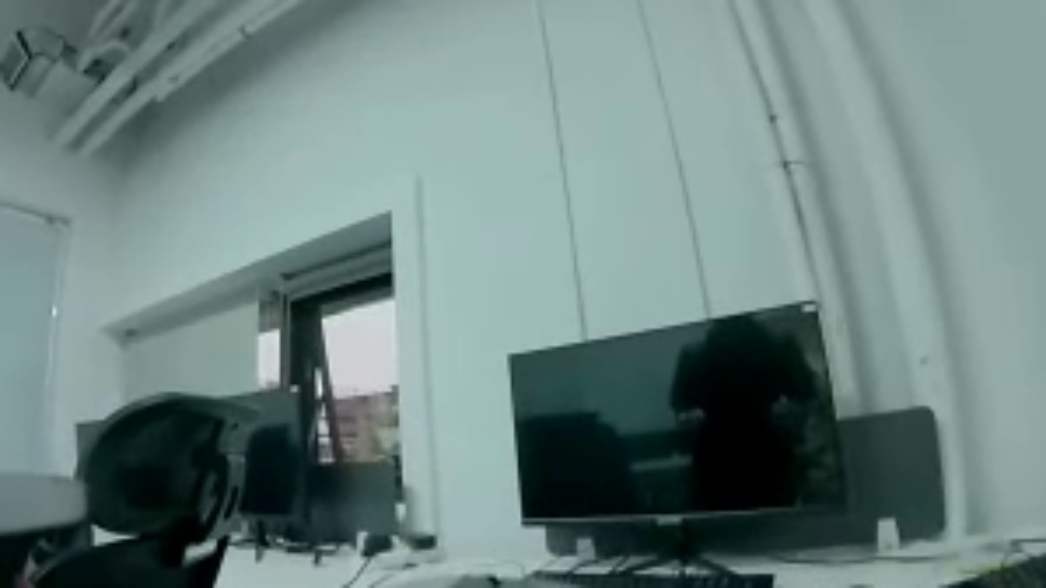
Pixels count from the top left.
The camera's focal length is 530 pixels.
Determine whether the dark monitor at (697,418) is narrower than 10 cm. nope
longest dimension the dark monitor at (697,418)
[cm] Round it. 61 cm
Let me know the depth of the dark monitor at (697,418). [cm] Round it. 92 cm
